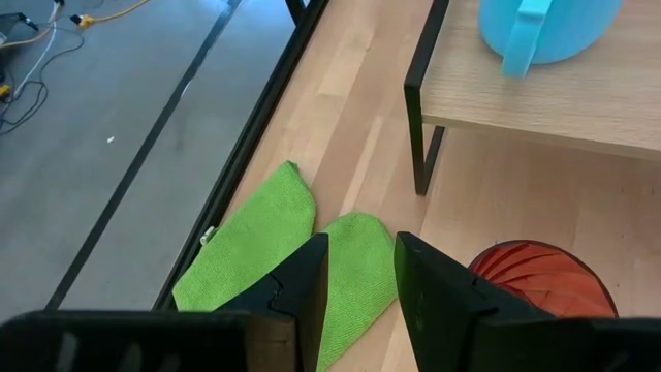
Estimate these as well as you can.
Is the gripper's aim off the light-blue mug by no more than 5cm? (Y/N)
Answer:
N
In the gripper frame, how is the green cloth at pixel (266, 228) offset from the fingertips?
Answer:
Left 8.9cm, down 12.2cm, forward 25.8cm
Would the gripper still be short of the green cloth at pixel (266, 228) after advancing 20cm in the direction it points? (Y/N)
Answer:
Y
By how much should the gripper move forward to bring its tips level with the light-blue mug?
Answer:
10.0cm
